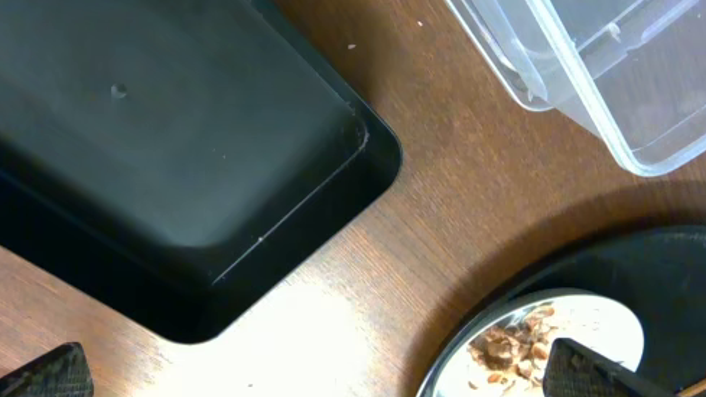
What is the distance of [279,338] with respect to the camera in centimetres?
35.2

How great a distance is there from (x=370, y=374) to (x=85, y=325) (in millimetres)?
223

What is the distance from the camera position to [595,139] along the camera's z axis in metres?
0.326

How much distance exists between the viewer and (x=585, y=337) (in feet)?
1.331

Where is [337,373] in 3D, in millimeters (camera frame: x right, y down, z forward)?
(-14, 143, 383)

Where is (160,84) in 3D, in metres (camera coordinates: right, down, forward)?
(-0.104, -0.061, 0.246)

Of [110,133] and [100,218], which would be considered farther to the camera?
[100,218]

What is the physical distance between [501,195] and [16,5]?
0.995ft

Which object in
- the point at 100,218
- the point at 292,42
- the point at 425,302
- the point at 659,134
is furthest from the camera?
the point at 425,302

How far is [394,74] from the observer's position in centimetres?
27.4

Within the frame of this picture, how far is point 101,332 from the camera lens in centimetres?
31.7

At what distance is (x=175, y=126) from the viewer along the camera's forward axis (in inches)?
10.19

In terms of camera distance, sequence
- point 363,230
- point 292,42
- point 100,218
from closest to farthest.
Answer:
point 292,42 < point 100,218 < point 363,230

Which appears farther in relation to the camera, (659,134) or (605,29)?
(605,29)

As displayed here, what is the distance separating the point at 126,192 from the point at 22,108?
0.226 feet

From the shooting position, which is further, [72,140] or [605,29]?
[605,29]

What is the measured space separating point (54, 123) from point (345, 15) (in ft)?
0.554

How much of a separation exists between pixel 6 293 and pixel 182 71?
191 mm

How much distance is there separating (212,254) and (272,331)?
0.083m

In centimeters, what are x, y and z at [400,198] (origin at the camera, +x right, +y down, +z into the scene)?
(3.1, 0.0, 31.5)

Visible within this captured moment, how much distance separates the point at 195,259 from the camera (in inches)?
11.93

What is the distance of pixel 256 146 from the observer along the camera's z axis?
0.902 ft

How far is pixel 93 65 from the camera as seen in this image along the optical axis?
23.5 cm
